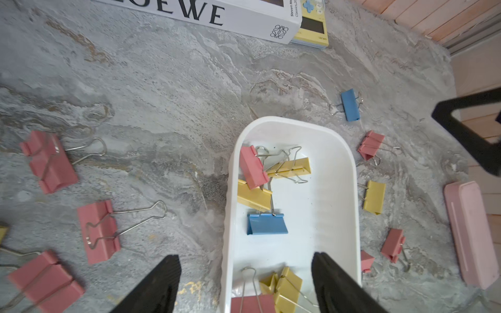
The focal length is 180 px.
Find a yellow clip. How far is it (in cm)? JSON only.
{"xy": [376, 188], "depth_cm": 30.3}
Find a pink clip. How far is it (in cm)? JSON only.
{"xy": [46, 284], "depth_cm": 15.3}
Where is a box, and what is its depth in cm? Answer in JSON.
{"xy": [268, 20], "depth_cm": 24.2}
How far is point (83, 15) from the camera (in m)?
0.198
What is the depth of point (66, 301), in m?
0.156
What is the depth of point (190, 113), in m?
0.224
